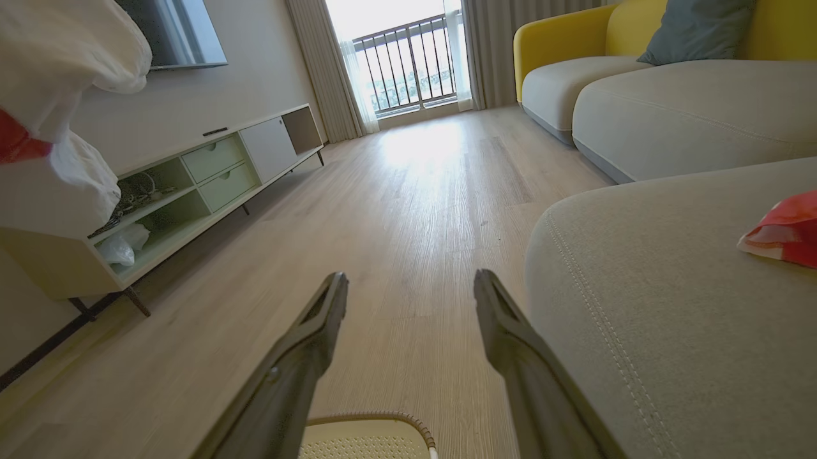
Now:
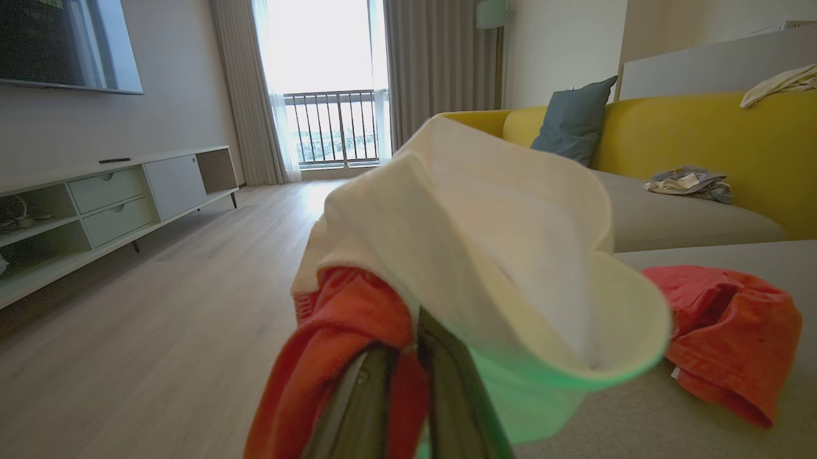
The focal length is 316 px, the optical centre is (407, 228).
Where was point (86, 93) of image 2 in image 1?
[181, 71]
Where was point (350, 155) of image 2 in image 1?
[425, 95]
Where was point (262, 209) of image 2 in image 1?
[346, 163]
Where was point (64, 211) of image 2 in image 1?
[183, 182]
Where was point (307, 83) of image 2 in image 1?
[373, 22]
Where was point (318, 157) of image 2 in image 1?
[393, 102]
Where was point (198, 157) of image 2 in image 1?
[283, 118]
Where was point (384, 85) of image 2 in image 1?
[457, 6]
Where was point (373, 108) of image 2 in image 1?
[446, 36]
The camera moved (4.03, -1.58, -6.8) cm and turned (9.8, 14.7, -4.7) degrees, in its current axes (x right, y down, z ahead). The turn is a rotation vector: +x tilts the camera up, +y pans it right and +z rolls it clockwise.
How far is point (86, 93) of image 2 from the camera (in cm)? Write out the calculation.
In image 1: (181, 71)
Lens distortion: too large to triangulate
Depth by eye ≈ 156.0 cm
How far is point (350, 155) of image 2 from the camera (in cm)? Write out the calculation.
In image 1: (425, 95)
Lens distortion: small
With the camera's turn undone = (425, 95) rotated by (-9.8, -14.7, 4.7) degrees = (353, 152)
Parallax in x = 353 - 350 = 3 px, too small to triangulate
Depth by eye ≈ 359.9 cm
